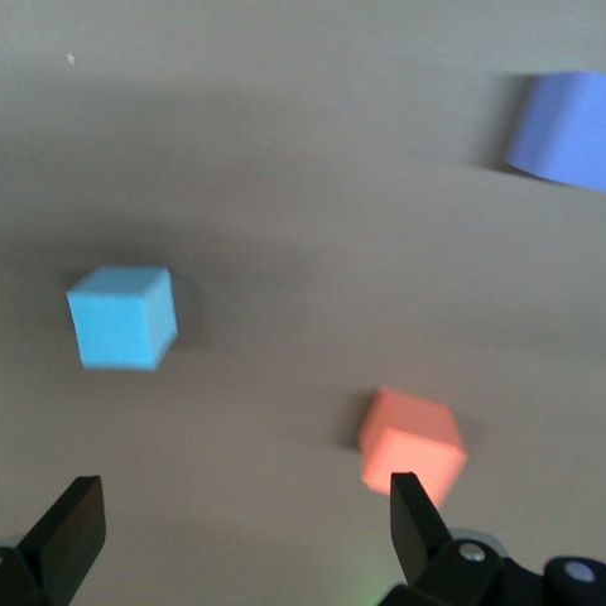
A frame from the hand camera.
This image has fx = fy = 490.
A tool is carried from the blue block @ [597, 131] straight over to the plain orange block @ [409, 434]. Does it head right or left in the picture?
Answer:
left
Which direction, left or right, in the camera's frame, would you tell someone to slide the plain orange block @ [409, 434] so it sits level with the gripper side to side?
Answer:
left
